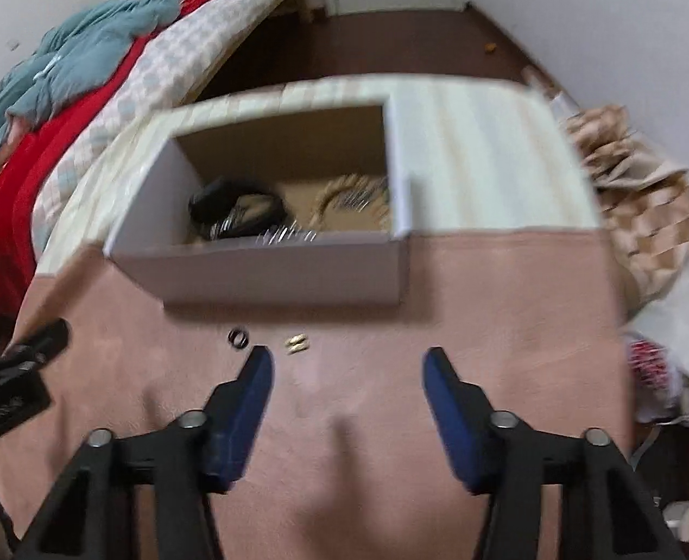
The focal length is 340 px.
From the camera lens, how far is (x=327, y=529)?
0.473ft

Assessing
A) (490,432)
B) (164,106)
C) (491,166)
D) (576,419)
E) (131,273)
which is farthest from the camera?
(164,106)

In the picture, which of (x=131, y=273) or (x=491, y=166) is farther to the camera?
(x=491, y=166)

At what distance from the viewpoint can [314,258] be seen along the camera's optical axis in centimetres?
16.0

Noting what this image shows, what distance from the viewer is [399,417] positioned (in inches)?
6.73

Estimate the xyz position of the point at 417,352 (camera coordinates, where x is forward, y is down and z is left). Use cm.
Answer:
(18.8, 4.2, -4.2)

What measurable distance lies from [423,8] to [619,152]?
1947 millimetres

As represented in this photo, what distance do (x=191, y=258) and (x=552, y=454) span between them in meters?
0.17

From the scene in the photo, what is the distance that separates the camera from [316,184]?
262 mm

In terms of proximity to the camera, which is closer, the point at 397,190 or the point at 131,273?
the point at 397,190

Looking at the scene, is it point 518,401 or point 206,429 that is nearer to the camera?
point 206,429

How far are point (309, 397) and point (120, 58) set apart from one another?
761mm

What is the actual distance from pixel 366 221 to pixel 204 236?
12.4cm

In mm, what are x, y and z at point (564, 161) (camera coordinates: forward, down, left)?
(238, -105, -197)

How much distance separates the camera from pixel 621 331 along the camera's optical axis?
169mm

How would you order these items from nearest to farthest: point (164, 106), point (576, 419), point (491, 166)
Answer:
1. point (576, 419)
2. point (491, 166)
3. point (164, 106)

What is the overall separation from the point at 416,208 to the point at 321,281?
0.10m

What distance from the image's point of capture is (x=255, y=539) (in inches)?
5.65

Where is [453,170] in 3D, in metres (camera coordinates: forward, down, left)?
(0.252, -0.089, -0.089)

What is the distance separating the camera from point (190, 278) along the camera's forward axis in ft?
0.61

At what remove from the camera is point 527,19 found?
0.95 m

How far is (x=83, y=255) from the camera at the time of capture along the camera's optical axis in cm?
24.1

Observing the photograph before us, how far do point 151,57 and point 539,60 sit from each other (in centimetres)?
138.6
